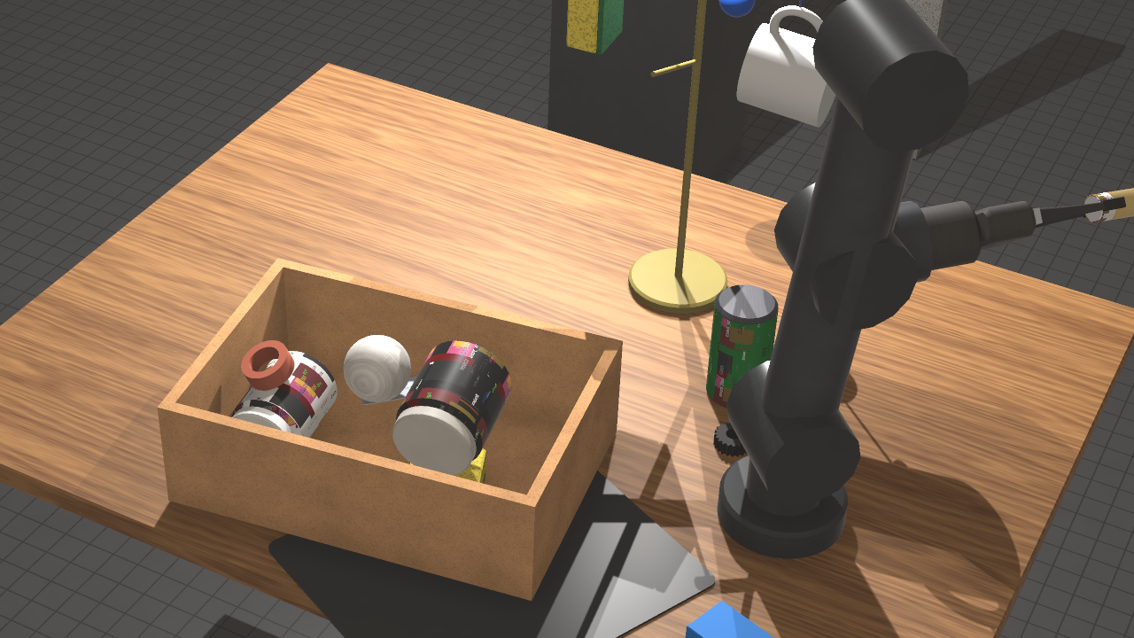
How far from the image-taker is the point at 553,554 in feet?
6.138

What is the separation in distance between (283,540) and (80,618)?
112.3 cm

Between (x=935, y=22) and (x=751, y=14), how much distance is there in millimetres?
358

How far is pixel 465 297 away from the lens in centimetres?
220.4

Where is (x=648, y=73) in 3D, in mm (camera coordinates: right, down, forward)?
(151, -457, 3628)

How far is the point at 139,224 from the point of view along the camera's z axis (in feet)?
7.525

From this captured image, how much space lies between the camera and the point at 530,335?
1.972m

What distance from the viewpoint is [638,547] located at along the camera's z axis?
189.0cm

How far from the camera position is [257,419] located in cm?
190.9

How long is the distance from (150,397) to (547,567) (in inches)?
19.03

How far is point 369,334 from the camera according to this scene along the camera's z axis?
80.50 inches

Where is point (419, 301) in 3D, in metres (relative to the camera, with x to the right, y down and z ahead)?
(-0.151, -0.018, 1.995)

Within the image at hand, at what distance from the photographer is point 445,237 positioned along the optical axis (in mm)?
2296

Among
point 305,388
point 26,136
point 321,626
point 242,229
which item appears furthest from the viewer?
point 26,136

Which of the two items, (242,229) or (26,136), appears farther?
(26,136)

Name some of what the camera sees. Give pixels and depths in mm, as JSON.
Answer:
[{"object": "can", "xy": [739, 337], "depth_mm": 2001}, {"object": "gear", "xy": [727, 440], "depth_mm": 2002}]

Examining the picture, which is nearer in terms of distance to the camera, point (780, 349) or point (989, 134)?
point (780, 349)

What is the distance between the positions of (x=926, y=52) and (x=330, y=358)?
78.8cm
